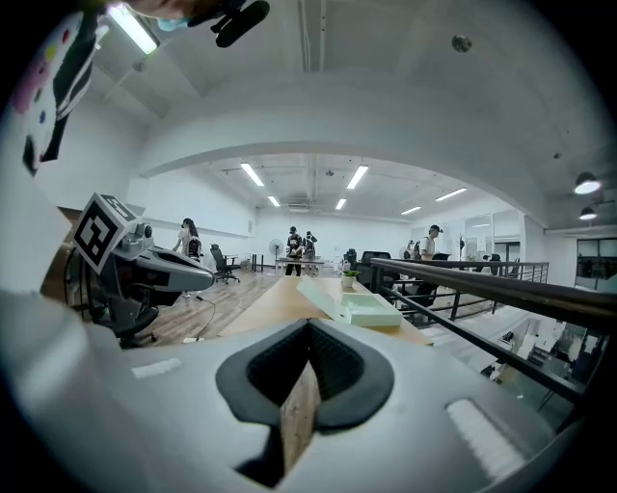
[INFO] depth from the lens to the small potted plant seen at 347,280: 1.3 m
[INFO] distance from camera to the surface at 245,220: 5.8 m
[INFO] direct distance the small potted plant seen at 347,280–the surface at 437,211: 6.0 m
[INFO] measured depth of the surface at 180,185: 2.7 m
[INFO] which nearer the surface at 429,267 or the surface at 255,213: the surface at 429,267
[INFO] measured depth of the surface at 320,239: 5.8 m
